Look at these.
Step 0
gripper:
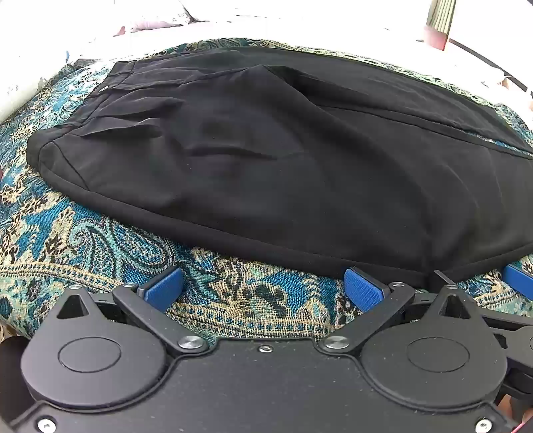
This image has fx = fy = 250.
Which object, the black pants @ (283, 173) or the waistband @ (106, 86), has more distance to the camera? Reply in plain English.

I'd go with the waistband.

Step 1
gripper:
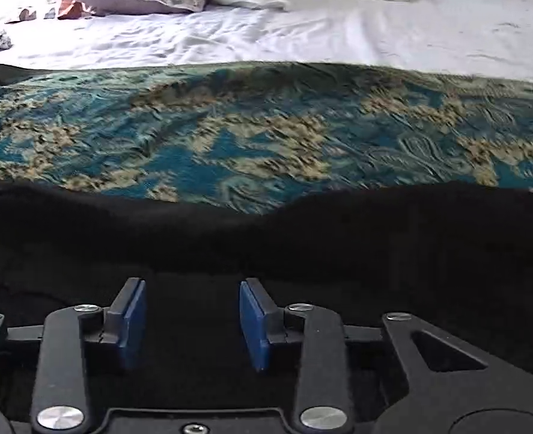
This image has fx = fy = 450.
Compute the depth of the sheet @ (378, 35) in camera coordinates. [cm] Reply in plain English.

Looks like 70.3cm.

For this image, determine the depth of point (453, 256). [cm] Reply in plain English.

Estimated at 20.2cm.

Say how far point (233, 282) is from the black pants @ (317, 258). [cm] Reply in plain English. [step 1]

Around 4.3cm.

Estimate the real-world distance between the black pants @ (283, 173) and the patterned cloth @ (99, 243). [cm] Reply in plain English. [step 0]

Somewhere around 15.2cm.

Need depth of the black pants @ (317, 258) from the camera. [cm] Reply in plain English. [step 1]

Close to 21.8cm.

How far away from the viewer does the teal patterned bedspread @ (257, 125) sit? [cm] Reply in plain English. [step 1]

Looks like 39.3cm.

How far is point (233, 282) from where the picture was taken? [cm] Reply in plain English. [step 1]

Roughly 21.3cm from the viewpoint.

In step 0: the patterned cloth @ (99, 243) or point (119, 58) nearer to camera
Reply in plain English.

Closer: the patterned cloth @ (99, 243)

